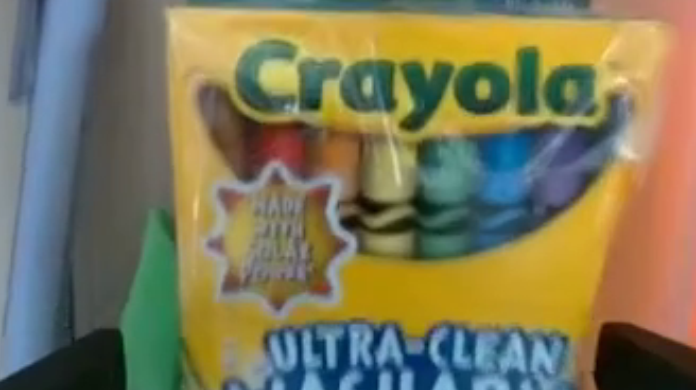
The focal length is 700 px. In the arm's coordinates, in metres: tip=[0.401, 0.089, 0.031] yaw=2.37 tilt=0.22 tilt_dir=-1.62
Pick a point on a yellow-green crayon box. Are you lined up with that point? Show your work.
Yellow-green crayon box: at (402, 287)
Going straight down, the gripper lands at: (370, 365)
Gap right in the picture ≈ 0.004 m
Gap up in the picture ≈ 0.014 m
Picture right, in the arm's axes = (cos(yaw), sin(yaw)) = (cos(2.37), sin(2.37)) = (-0.717, 0.697)
Picture up, in the arm's axes = (-sin(yaw), cos(yaw)) = (-0.697, -0.717)
Move = gap right · picture right + gap up · picture up = 0.004 · (-0.717, 0.697) + 0.014 · (-0.697, -0.717) = (-0.013, -0.007) m
Goal = tip + move = (0.401, 0.089) + (-0.013, -0.007) = (0.388, 0.082) m
Distance to move = √((-0.013)² + (-0.007)²) = 0.015 m
Lined up (within 0.02 m)? 0.015 < 0.02, so yes
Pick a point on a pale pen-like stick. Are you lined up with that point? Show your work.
Pale pen-like stick: at (51, 75)
Going straight down, the gripper lands at: (370, 365)
Gap right in the picture ≈ -0.060 m
Gap up in the picture ≈ 0.045 m
Picture right, in the arm's axes = (cos(yaw), sin(yaw)) = (cos(2.37), sin(2.37)) = (-0.717, 0.697)
Picture up, in the arm's axes = (-sin(yaw), cos(yaw)) = (-0.697, -0.717)
Move = gap right · picture right + gap up · picture up = -0.060 · (-0.717, 0.697) + 0.045 · (-0.697, -0.717) = (0.012, -0.074) m
Goal = tip + move = (0.401, 0.089) + (0.012, -0.074) = (0.413, 0.015) m
Distance to move = √(0.012² + (-0.074)²) = 0.075 m
Lined up (within 0.02 m)? 0.075 ≥ 0.02, so no
